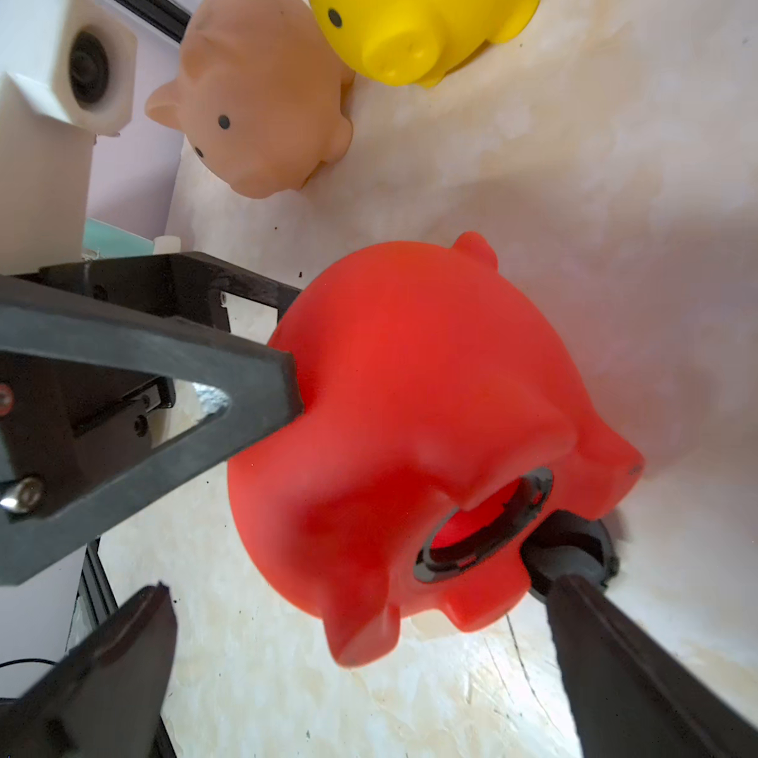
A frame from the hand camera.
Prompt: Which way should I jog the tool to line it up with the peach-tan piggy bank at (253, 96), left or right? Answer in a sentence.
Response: I'm going with left.

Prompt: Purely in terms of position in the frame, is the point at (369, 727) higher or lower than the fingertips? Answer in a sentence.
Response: The point at (369, 727) is lower in the frame.

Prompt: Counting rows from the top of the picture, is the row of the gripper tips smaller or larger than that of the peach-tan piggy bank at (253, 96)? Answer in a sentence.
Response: The row number is larger for the gripper tips.

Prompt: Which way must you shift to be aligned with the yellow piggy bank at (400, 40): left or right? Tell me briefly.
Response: Right, as far as I can tell.

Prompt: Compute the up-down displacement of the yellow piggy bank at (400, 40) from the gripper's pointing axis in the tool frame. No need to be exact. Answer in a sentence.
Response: The yellow piggy bank at (400, 40) is 12 cm up.

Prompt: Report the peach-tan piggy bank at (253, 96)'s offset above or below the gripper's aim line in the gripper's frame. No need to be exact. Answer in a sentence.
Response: The gripper's vertical error to the peach-tan piggy bank at (253, 96), expressed in its own frame, is 11 cm up.

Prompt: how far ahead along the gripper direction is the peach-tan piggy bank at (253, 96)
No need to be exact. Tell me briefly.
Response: 22 cm.

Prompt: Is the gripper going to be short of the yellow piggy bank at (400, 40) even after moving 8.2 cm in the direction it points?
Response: yes

